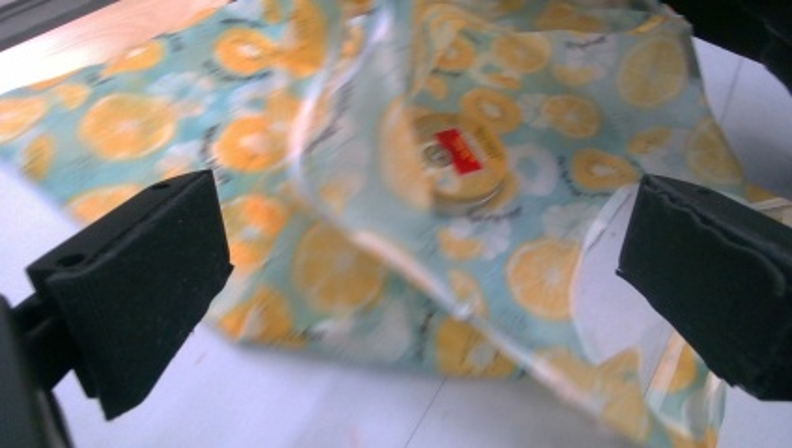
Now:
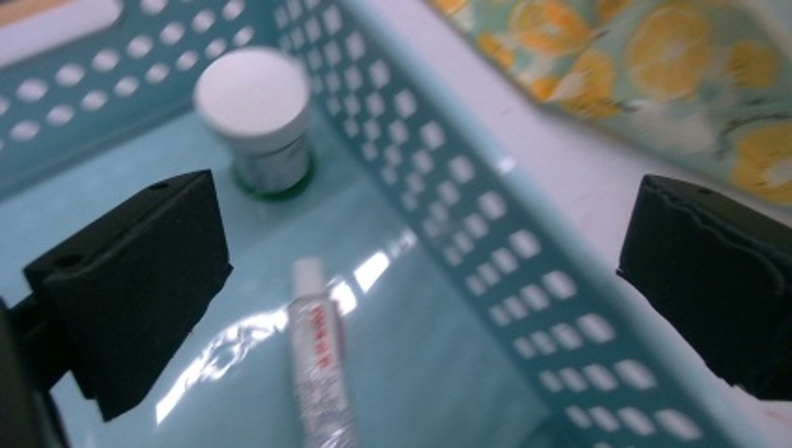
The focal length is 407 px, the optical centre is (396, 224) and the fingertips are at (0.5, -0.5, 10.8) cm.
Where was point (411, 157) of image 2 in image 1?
out of view
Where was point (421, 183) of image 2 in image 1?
out of view
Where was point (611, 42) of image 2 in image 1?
[275, 272]
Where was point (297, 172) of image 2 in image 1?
out of view
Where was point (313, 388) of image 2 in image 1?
out of view
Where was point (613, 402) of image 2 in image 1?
out of view
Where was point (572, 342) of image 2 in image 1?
out of view
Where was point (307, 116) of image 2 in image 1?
out of view
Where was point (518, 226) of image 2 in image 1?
out of view
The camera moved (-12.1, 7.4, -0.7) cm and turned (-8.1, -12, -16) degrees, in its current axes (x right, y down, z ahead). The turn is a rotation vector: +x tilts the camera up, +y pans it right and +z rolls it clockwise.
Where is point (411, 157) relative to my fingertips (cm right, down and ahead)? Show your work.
In image 1: out of view, so can't triangulate
Depth ≈ 15.1 cm
Right of the camera = (x - centre x) × depth / focal length = (411 - 396) × 15.1 / 407 = 0.6 cm
Down from the camera = (y - centre y) × depth / focal length = (157 - 224) × 15.1 / 407 = -2.5 cm
From the fingertips = (right, down, depth) - fingertips = (0.6, -2.5, 15.1) - (0.5, -0.5, 10.8) = (0.1, -2.0, 4.3) cm
Between the fingers? no
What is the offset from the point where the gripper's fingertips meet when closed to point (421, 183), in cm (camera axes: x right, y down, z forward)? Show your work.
In image 1: out of view, so can't triangulate
Depth ≈ 15.6 cm
Right of the camera = (x - centre x) × depth / focal length = (421 - 396) × 15.6 / 407 = 1.0 cm
Down from the camera = (y - centre y) × depth / focal length = (183 - 224) × 15.6 / 407 = -1.6 cm
From the fingertips = (right, down, depth) - fingertips = (1.0, -1.6, 15.6) - (0.5, -0.5, 10.8) = (0.5, -1.1, 4.8) cm
Between the fingers? no
